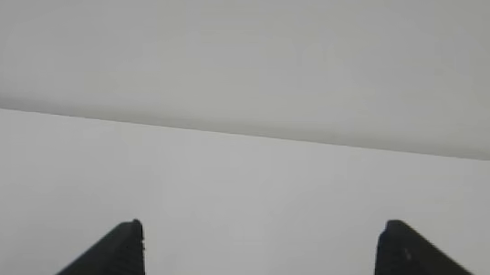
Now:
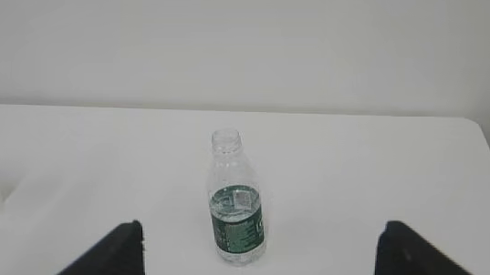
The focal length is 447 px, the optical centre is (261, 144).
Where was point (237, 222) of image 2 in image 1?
out of view
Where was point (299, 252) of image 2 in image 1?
out of view
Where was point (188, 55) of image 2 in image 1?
[208, 51]
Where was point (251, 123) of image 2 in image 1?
[304, 163]
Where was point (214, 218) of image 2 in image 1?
out of view
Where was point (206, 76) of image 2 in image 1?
[236, 84]
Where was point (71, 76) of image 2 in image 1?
[39, 76]
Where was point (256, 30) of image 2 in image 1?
[322, 13]
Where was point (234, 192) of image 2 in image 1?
out of view
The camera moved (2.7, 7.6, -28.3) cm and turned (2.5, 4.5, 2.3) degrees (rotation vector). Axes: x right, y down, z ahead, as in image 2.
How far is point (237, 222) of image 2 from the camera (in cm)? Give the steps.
In image 1: out of view, so can't triangulate
Depth by eye ≈ 48.5 cm
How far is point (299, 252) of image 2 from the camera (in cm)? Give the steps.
In image 1: out of view, so can't triangulate
Depth by eye ≈ 54.4 cm
